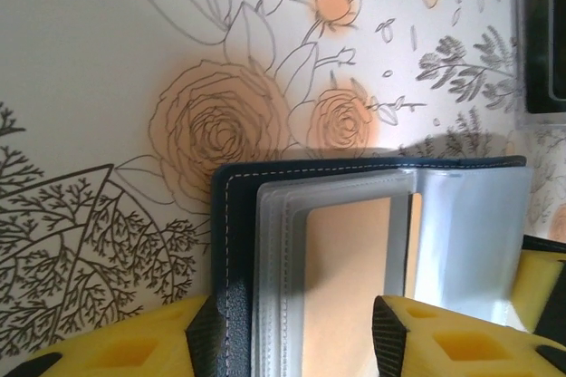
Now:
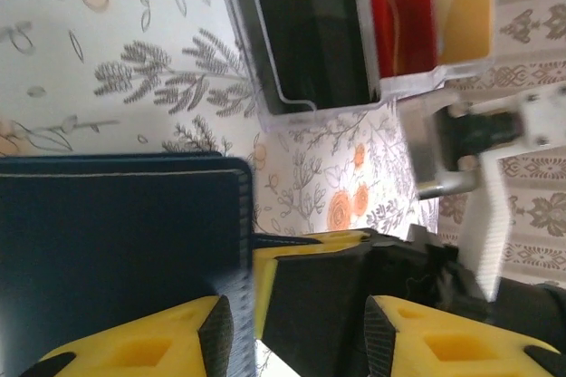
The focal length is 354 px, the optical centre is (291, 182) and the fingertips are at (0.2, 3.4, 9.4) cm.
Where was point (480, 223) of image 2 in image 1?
out of view
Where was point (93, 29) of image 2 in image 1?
[425, 24]
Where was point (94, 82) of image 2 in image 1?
[418, 69]
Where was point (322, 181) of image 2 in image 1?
[552, 189]
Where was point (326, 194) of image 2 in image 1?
[553, 204]
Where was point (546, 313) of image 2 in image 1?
out of view
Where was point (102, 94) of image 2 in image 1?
[421, 80]
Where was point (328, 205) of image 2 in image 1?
[552, 216]
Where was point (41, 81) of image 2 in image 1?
[391, 65]
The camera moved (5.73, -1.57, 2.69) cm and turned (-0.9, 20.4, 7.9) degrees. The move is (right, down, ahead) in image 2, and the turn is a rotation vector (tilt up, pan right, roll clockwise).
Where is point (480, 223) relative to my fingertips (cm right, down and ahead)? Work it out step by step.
In image 1: out of view, so can't triangulate
Estimated depth ≈ 12.5 cm
Right of the camera = (x − centre x) × depth ÷ focal length = (480 − 291) × 12.5 ÷ 354 = 6.7 cm
Down from the camera = (y − centre y) × depth ÷ focal length = (223 − 182) × 12.5 ÷ 354 = 1.4 cm
From the fingertips = (right, down, depth) − fingertips = (6.7, 1.4, 12.5) − (0.2, 3.4, 9.4) = (6.5, -2.0, 3.1) cm
Between the fingers? no
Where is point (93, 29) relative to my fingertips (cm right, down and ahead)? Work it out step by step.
In image 1: (425, 24)
Lens distortion: small
Without the rotation = (425, 24) rotated by (0.9, -20.4, -7.9) degrees = (272, 19)
Parallax in x = 272 − 93 = 179 px
Pixels from centre = 272 − 291 = -19 px
Depth = (focal length × move right − pixels from centre × move ahead) ÷ parallax = (354 × 5.73 − (-19) × 2.69) ÷ 179 = (2028.42 − (-51.11)) ÷ 179 = 2079.53 ÷ 179 = 11.6 cm
Right of the camera = (x − centre x) × depth ÷ focal length = (93 − 291) × 11.6 ÷ 354 = -6.5 cm
Down from the camera = (y − centre y) × depth ÷ focal length = (29 − 182) × 11.6 ÷ 354 = -5.0 cm
From the fingertips = (right, down, depth) − fingertips = (-6.5, -5.0, 11.6) − (0.2, 3.4, 9.4) = (-6.7, -8.4, 2.2) cm
Between the fingers? no
